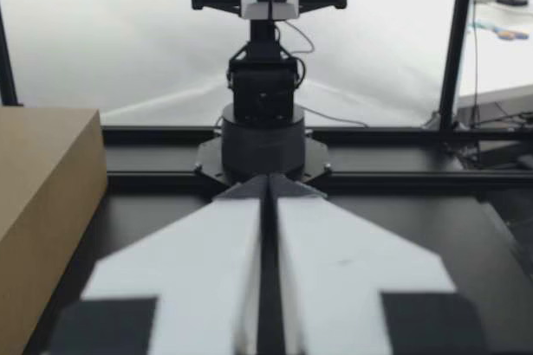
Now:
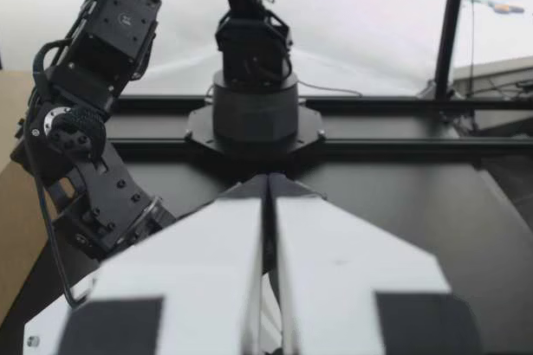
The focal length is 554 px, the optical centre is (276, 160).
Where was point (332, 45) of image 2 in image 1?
[338, 76]
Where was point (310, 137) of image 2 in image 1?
[317, 170]
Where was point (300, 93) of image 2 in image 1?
[307, 124]
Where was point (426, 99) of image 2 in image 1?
[431, 130]
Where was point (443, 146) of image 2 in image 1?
[446, 179]
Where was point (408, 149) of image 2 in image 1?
[413, 182]
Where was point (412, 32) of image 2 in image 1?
[416, 64]
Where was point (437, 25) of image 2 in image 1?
[441, 58]
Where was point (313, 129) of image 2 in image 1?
[319, 162]
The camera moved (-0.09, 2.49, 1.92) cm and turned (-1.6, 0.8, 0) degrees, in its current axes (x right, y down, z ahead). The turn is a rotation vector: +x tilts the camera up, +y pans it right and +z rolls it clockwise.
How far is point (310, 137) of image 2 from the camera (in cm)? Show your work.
In image 1: (317, 170)
Lens distortion: small
Without the rotation = (317, 170) rotated by (1.6, -0.8, 0) degrees = (309, 155)
Shift in y = 155 − 137 = 18 px
Pixels from centre = 155 − 160 = -5 px
Depth = (focal length × move down − pixels from centre × move ahead) / shift = (554 × 2.49 − (-5) × 1.92) / 18 = (1379.46 − (-9.6)) / 18 = 1389.06 / 18 = 77.2 cm
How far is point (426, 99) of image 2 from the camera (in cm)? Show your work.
In image 1: (431, 130)
Lens distortion: small
Without the rotation = (431, 130) rotated by (1.6, -0.8, 0) degrees = (423, 115)
Shift in y = 115 − 99 = 16 px
Pixels from centre = 115 − 160 = -45 px
Depth = (focal length × move down − pixels from centre × move ahead) / shift = (554 × 2.49 − (-45) × 1.92) / 16 = (1379.46 − (-86.4)) / 16 = 1465.86 / 16 = 91.6 cm
